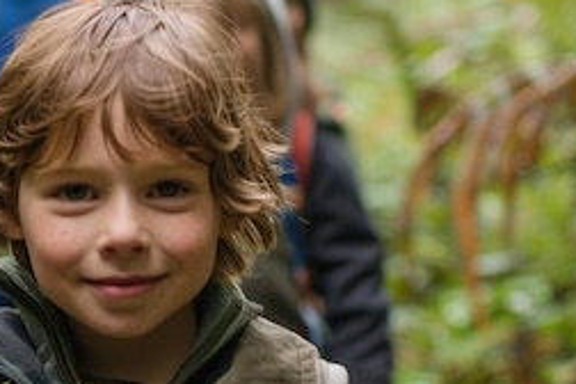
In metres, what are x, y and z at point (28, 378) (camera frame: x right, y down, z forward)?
(-0.31, 0.23, 1.62)

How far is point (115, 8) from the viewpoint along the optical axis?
66.5 inches

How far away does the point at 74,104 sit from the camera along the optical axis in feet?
5.17

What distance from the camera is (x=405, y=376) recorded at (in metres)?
4.68

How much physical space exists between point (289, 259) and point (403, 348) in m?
2.87

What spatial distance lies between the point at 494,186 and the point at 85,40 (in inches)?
159

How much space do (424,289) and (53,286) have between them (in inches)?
177

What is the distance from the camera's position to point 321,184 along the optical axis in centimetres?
303

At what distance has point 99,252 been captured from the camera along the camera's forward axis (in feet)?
5.21

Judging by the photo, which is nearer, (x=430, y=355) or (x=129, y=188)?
(x=129, y=188)

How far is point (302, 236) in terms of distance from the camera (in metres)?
3.04

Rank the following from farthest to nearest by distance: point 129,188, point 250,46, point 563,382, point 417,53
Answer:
point 417,53, point 563,382, point 250,46, point 129,188

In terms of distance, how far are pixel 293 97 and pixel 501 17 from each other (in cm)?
499

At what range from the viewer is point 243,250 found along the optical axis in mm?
1779

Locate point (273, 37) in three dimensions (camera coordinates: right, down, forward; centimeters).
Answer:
(-3, -33, 295)

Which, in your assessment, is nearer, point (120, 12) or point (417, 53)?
point (120, 12)

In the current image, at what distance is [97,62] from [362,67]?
7223 mm

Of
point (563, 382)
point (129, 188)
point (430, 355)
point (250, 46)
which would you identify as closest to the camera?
point (129, 188)

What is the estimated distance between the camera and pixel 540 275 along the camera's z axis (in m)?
5.42

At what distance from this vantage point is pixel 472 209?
341cm

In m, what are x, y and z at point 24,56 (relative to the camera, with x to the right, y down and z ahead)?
(-0.32, -0.17, 1.65)

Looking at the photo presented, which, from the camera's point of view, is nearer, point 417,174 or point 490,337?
point 417,174

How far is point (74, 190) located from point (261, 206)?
0.24 metres
